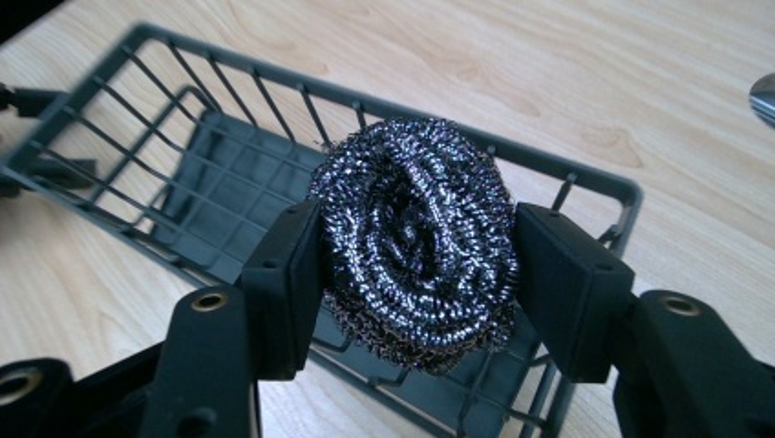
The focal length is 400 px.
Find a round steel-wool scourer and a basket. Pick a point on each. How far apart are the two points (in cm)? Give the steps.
Round steel-wool scourer: at (408, 187), depth ≈ 9.9 cm
Basket: at (203, 125), depth ≈ 23.7 cm
Offset across the image ≈ 12.4 cm
Depth offset = 23.7 - 9.9 = 13.8 cm
Distance = √(offset across the image² + depth offset²) = √(12.4² + 13.8²) = 18.6 cm
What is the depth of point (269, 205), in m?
0.224
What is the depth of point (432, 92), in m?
0.274
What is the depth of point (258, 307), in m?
0.073
